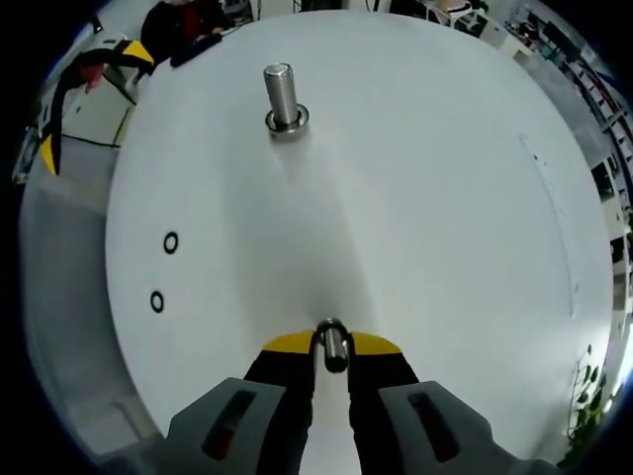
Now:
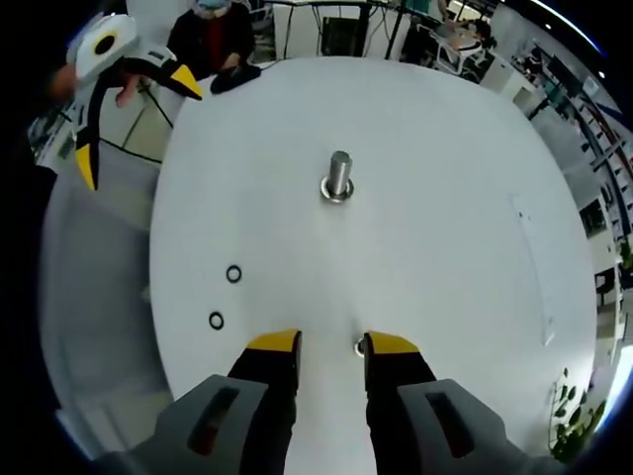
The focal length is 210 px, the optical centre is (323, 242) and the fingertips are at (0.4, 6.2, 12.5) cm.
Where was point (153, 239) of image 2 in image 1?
[110, 221]
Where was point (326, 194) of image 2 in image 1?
[275, 129]
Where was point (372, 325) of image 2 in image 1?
[352, 293]
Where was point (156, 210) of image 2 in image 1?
[113, 190]
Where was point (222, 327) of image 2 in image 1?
[163, 309]
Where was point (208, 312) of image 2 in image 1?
[149, 293]
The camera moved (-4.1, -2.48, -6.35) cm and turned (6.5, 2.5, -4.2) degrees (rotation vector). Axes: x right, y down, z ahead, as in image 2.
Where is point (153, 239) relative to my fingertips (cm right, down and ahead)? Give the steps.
Same point in image 1: (110, 221)
Lens distortion: too large to triangulate
Depth by eye: about 20.4 cm
Right of the camera: about -21.7 cm
Down from the camera: about -0.3 cm
Offset = (right, down, depth) - fingertips = (-21.7, -0.3, 20.4) - (0.4, 6.2, 12.5) = (-22.1, -6.5, 7.9) cm
Between the fingers? no
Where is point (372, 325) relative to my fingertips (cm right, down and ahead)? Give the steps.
Same point in image 1: (352, 293)
Lens distortion: too large to triangulate
Depth by eye: about 19.2 cm
Right of the camera: about 4.8 cm
Down from the camera: about 8.2 cm
Offset = (right, down, depth) - fingertips = (4.8, 8.2, 19.2) - (0.4, 6.2, 12.5) = (4.4, 2.0, 6.7) cm
Between the fingers? no
